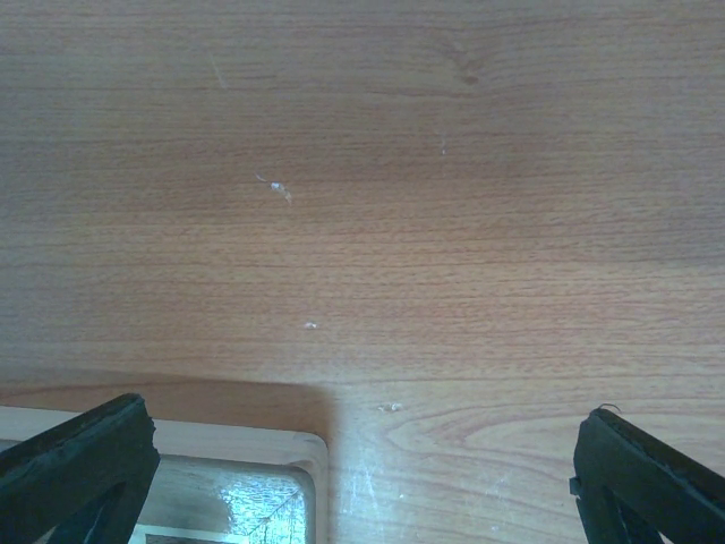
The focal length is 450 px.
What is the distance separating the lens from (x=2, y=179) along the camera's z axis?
0.507ft

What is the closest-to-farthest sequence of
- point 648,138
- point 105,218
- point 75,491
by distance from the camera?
1. point 75,491
2. point 648,138
3. point 105,218

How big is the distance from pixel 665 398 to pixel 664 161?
75 millimetres

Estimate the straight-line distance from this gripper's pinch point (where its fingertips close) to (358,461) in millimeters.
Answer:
68

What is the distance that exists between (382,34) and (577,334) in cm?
11.3

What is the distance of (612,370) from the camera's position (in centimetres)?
14.2

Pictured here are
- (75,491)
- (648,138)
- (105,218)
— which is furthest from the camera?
(105,218)

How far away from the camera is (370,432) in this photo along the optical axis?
15.3 centimetres

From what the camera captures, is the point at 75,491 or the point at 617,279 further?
the point at 617,279

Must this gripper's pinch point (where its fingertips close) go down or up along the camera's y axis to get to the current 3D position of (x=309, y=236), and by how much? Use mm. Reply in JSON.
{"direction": "up", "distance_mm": 45}

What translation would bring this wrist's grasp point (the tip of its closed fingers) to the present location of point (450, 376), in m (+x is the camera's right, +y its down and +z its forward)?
(0.028, 0.001, 0.052)

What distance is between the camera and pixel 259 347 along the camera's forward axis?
153mm

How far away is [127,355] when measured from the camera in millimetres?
159

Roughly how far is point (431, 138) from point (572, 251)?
57 mm

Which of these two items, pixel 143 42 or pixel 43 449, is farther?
pixel 143 42

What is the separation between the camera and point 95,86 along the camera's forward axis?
14.7cm

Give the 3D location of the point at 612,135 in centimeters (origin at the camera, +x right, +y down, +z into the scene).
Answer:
(7.5, -4.1, 13.3)

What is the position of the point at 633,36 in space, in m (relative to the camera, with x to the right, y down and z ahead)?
(0.079, -0.069, 0.129)

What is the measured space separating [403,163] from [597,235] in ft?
0.211

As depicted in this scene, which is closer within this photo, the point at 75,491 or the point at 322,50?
the point at 75,491

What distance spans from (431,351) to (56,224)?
5.43 inches

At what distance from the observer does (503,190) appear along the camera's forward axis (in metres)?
0.138

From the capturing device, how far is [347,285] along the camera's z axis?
0.483 ft

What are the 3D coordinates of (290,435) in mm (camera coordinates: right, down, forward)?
(-25, 57, 153)

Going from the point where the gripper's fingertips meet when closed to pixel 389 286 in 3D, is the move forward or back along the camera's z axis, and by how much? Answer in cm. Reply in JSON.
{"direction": "forward", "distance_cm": 5.1}

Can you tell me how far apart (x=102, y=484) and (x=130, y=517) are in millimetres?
15

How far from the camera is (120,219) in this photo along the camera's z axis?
15.2 centimetres
